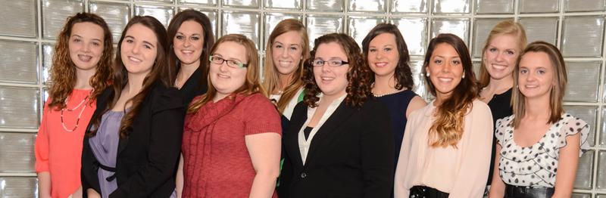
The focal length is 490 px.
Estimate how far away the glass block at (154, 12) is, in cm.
360.9
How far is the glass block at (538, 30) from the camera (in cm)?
350.2
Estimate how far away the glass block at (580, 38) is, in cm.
341.8
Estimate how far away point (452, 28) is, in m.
3.680
